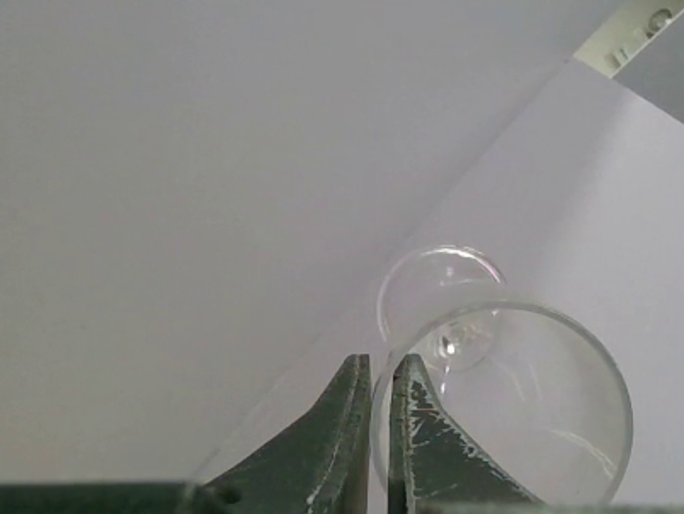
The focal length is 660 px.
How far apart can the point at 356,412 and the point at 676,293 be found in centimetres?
77.8

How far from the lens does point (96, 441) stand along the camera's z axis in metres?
0.828

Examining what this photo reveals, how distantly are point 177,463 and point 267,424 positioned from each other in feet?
0.435

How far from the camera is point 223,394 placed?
925mm

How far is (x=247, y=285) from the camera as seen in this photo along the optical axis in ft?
2.684

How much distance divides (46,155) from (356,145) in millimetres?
334

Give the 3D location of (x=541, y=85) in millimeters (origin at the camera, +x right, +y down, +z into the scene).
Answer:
(291, -249, 934)

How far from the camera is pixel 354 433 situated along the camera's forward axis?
0.322 feet

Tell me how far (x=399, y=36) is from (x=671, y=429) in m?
0.542

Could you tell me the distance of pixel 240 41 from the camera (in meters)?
0.614

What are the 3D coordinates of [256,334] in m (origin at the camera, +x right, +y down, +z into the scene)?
(-0.110, 0.101, 0.886)

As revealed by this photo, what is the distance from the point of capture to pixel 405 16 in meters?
0.705

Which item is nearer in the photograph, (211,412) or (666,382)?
(666,382)

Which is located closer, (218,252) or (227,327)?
(218,252)

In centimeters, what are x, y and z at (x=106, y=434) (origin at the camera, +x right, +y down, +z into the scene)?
(-28.1, 21.4, 83.2)

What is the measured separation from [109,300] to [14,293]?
9.3cm

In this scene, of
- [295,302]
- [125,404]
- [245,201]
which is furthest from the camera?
[295,302]

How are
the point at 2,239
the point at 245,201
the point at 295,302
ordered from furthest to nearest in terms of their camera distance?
the point at 295,302, the point at 245,201, the point at 2,239

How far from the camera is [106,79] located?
56.6cm

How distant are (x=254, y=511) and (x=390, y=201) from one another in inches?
32.57

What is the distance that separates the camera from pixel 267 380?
96.7 cm

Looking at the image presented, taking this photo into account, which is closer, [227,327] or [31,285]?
[31,285]

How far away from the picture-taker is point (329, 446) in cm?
9.1
